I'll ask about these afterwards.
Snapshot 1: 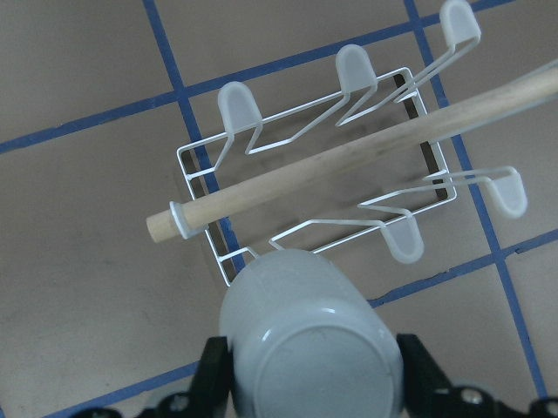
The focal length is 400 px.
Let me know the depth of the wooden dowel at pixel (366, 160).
Approximately 20.6 centimeters.
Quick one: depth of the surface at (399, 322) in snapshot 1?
Depth: 38.2 centimeters.
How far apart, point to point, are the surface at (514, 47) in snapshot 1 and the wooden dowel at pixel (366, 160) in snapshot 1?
30.4 centimeters
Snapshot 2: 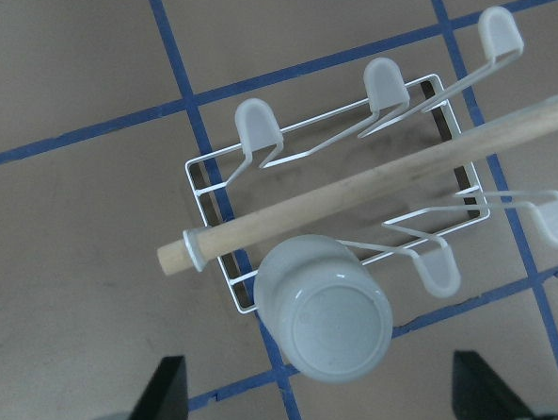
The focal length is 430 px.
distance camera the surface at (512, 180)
It's 38.4 centimeters away.
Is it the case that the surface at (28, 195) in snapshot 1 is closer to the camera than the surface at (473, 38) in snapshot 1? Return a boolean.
false
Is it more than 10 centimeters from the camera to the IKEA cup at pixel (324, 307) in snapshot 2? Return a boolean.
true
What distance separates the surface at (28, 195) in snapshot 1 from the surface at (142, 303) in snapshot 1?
Roughly 13.7 centimeters.
